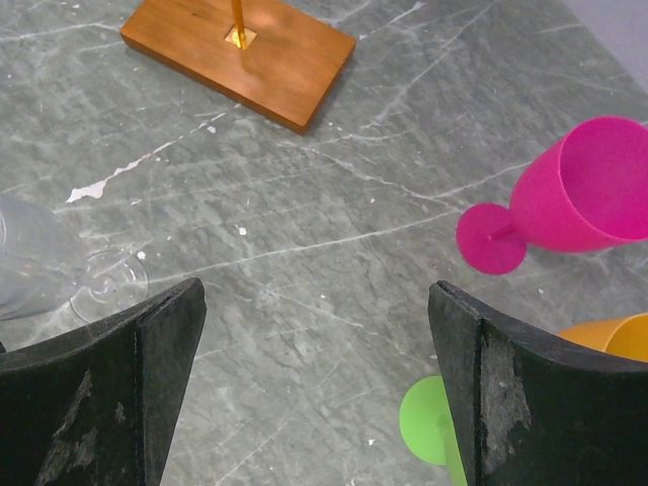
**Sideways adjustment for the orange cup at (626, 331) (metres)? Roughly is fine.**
right 0.18 metres

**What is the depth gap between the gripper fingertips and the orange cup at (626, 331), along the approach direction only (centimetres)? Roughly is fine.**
3 centimetres

